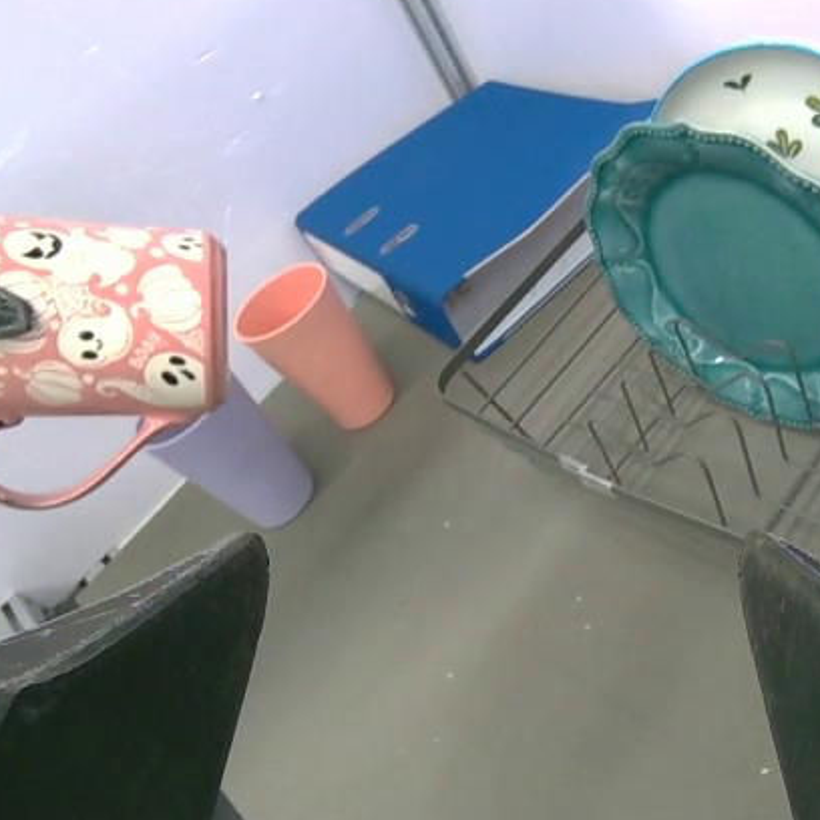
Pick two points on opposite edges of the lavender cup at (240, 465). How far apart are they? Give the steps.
Physical span ≈ 7.1 cm
Endpoints: (207, 493), (280, 433)
Span in the image = sqrt((280 - 207)^2 + (493 - 433)^2) = 94 px
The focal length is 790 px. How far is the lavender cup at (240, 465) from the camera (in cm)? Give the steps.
Distance from the camera = focal length * physical span / span in the image = 790 * 7.1 / 94 = 59.7 cm
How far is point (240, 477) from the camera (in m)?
0.599
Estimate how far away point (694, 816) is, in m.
0.382
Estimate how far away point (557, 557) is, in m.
0.518
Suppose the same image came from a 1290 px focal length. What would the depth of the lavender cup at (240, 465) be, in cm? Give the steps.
Distance from the camera = focal length * physical span / span in the image = 1290 * 7.1 / 94 = 97.4 cm
